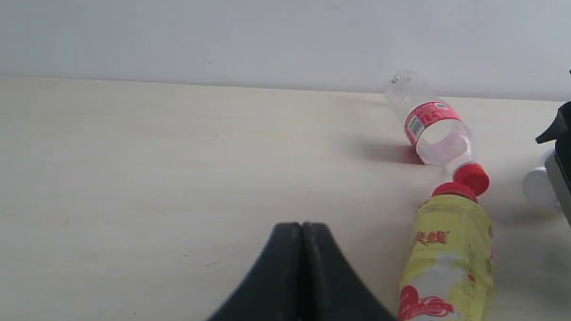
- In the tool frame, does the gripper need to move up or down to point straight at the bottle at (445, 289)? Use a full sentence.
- To aim directly at the bottle at (445, 289), the end effector must shift, in its own frame, down.
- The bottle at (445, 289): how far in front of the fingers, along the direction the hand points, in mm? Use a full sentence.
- Moving straight along its axis, the tool tip reaches the level of the bottle at (445, 289) after 146 millimeters.
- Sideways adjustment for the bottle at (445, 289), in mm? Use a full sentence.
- Taken left-right from the claw, the bottle at (445, 289) is located 92 millimeters right.
